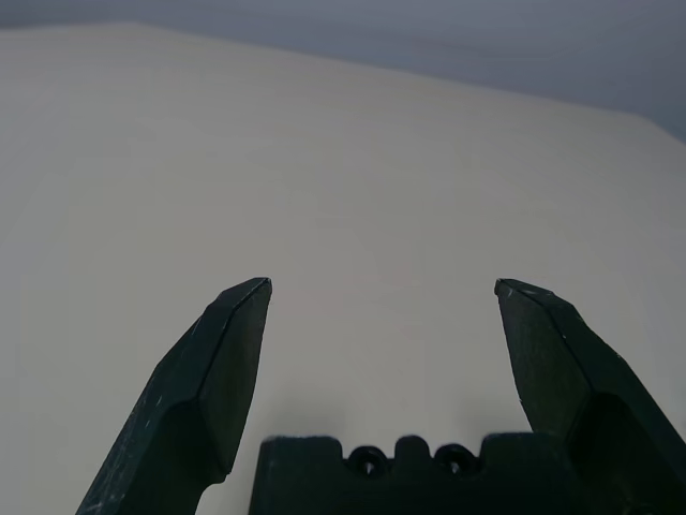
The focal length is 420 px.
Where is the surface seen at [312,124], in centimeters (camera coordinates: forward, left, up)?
(47.6, 2.9, 15.2)

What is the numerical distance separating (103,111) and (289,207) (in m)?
0.279

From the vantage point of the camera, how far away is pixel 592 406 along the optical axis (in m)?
0.077

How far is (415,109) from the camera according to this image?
0.592m

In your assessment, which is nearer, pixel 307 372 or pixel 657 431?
pixel 657 431

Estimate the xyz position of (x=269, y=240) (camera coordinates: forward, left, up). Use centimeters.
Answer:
(26.0, 4.2, 1.1)

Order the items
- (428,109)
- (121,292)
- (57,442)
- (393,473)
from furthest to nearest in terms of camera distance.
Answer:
(428,109), (121,292), (57,442), (393,473)

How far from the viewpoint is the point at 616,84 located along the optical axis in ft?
2.385

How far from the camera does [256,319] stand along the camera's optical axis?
113mm

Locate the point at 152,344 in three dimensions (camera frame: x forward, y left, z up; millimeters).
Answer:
(179, 79, -37)

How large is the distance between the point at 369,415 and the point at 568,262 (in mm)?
196

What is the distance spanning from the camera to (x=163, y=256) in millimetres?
233

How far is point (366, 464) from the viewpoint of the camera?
0.065 metres

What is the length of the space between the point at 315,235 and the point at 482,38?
0.648 metres

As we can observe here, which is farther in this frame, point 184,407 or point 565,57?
point 565,57

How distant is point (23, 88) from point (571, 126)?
72.4cm

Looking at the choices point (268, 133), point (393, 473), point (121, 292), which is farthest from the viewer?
point (268, 133)

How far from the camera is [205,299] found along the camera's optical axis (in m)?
0.207

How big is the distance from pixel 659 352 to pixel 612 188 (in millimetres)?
262

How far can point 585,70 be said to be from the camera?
725mm

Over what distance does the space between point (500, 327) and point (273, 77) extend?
555 mm

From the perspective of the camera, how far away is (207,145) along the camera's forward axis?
0.387m

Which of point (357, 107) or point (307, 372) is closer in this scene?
point (307, 372)
